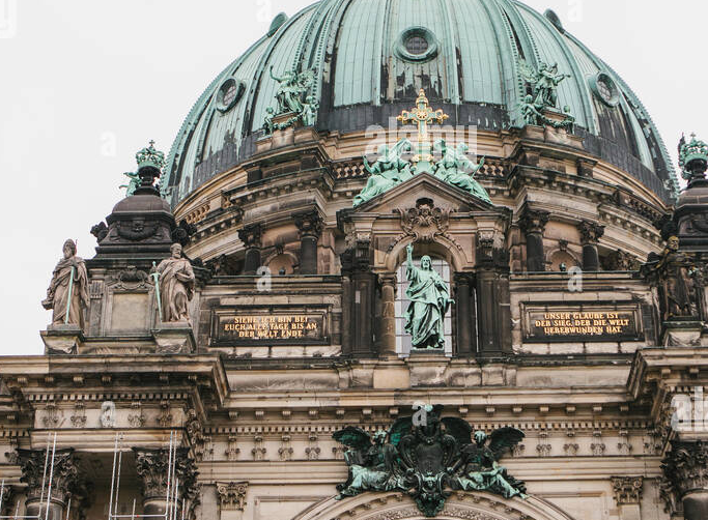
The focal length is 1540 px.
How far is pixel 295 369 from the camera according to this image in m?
34.6

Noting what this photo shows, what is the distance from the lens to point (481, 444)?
110ft

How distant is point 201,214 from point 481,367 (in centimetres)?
1692

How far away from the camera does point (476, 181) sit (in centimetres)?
4256

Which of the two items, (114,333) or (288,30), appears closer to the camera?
(114,333)

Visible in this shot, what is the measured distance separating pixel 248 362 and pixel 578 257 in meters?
14.3

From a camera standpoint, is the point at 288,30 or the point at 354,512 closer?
the point at 354,512

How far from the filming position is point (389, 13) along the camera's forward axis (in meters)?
53.2

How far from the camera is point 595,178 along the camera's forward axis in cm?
4803

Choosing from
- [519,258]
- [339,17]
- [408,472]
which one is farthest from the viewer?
[339,17]

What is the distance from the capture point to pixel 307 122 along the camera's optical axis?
48.9 meters

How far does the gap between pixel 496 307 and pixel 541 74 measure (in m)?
16.4

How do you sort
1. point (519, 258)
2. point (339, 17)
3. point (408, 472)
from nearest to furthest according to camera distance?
point (408, 472) → point (519, 258) → point (339, 17)

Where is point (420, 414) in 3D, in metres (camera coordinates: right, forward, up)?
(1.42, 33.17, -3.31)

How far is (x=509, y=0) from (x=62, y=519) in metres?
30.7

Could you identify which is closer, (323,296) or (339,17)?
(323,296)

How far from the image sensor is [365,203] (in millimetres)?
37718

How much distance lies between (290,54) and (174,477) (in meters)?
24.0

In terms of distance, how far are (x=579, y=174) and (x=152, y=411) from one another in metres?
19.5

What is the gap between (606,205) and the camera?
4706 cm

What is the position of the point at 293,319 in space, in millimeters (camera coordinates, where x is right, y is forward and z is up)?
(-1379, 35747, -1368)

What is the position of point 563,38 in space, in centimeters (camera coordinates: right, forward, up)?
(750, 5487, 793)

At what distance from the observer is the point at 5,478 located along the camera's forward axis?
1332 inches
